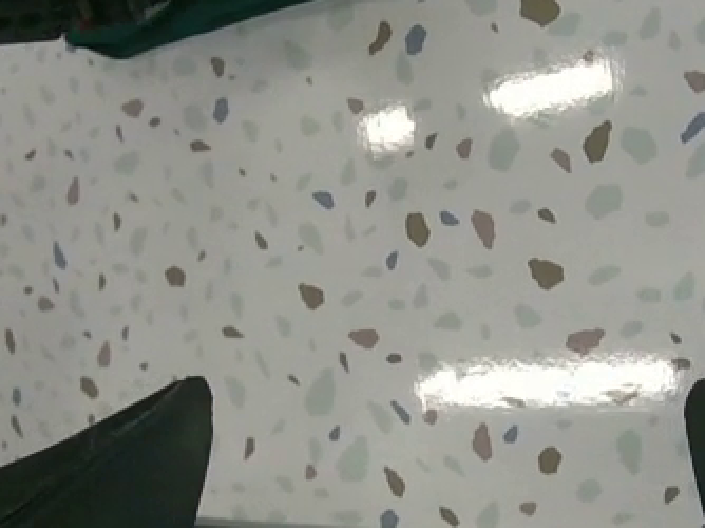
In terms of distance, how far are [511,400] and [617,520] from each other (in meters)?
0.080

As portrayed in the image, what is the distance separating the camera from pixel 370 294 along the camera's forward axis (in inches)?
18.73

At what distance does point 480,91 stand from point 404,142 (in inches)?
2.07

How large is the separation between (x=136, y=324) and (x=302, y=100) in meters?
0.216

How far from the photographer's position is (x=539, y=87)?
39.8cm

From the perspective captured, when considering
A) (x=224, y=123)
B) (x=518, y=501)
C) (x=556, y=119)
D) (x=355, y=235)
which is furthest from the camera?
(x=224, y=123)

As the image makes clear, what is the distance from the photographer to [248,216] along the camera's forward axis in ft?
1.722

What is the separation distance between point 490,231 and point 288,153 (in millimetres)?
140

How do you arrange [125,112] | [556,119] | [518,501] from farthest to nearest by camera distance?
[125,112]
[518,501]
[556,119]

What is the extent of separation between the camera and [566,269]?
1.312ft

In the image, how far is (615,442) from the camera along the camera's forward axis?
395 mm

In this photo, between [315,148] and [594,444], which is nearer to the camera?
[594,444]

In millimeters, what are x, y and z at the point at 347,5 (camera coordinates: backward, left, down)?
(-459, 2, -140)

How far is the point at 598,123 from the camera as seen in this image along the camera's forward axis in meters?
0.382

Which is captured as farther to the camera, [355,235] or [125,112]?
[125,112]

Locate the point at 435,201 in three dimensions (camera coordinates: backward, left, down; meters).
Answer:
(-0.441, -0.045, -0.033)

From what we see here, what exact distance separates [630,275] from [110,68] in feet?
1.244

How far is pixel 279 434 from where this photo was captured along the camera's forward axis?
53.2 centimetres

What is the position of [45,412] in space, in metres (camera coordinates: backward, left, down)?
(-0.684, 0.240, 0.118)

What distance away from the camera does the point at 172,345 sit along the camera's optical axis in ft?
1.910

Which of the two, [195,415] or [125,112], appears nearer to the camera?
[195,415]

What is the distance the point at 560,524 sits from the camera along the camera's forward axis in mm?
419

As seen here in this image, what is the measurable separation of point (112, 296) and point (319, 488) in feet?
0.693
